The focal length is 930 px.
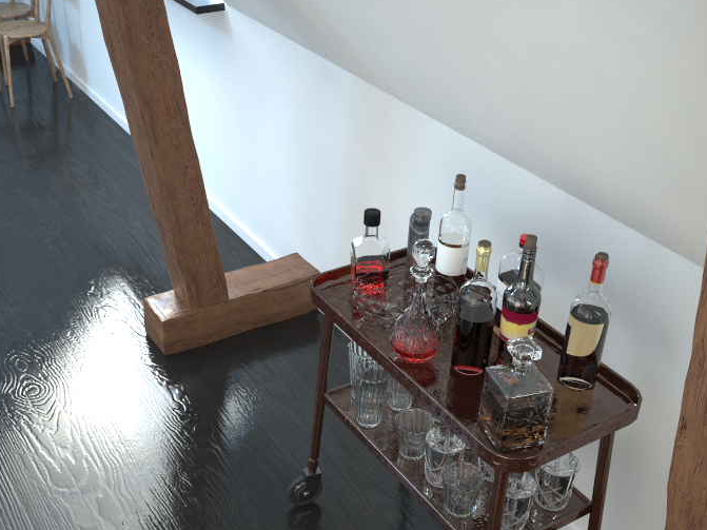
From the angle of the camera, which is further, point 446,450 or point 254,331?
point 254,331

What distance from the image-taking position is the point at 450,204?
8.62 ft

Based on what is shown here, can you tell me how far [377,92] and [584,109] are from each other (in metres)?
1.18

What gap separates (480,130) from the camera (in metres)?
2.32

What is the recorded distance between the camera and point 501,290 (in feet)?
6.78

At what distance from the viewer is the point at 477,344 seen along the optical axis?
1948 millimetres

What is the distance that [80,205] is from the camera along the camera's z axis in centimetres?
412

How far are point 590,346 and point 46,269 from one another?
95.6 inches

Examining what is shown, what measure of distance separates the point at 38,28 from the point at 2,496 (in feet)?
10.5

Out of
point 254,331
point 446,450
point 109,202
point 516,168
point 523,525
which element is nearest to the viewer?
point 523,525

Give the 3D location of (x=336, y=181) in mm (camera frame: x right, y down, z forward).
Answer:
(-57, -278, 3135)

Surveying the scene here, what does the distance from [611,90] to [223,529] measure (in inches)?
63.4

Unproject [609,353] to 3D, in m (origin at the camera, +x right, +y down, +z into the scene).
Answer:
(0.61, 0.21, 2.24)

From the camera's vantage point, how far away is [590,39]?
1422 mm

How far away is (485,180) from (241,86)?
141 centimetres

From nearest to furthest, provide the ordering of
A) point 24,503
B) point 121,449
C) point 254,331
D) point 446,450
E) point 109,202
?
point 446,450 < point 24,503 < point 121,449 < point 254,331 < point 109,202

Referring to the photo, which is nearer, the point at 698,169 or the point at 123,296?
the point at 698,169

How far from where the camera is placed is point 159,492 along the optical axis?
2.63 meters

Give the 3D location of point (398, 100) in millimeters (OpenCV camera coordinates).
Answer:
(130, -472, 2712)

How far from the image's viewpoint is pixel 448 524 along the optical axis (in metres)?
2.03

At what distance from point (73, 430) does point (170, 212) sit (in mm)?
741

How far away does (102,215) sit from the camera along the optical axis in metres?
4.04
